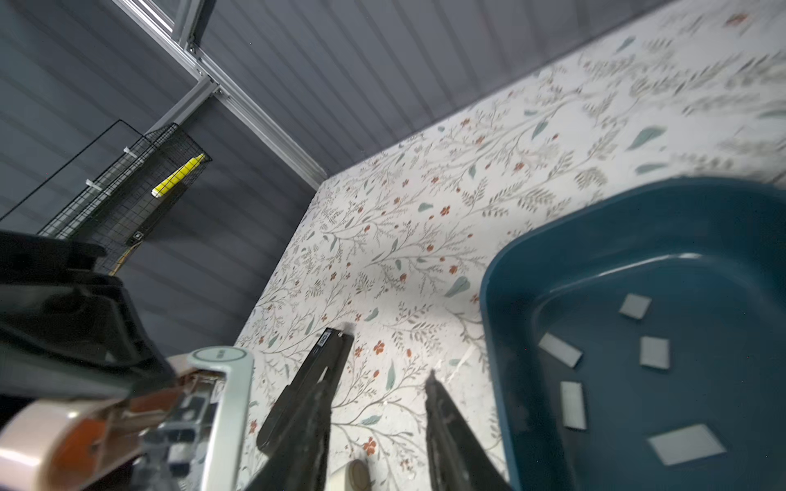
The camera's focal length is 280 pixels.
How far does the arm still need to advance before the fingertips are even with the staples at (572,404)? approx. 0.059m
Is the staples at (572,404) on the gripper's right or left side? right
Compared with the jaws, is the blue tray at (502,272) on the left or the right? right
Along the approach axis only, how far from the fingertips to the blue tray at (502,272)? approx. 0.127m
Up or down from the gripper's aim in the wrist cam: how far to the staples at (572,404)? down 0.095m
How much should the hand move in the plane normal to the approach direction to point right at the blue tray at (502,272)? right 0.104m; down 0.037m
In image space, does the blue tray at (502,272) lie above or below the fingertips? above
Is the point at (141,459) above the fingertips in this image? no
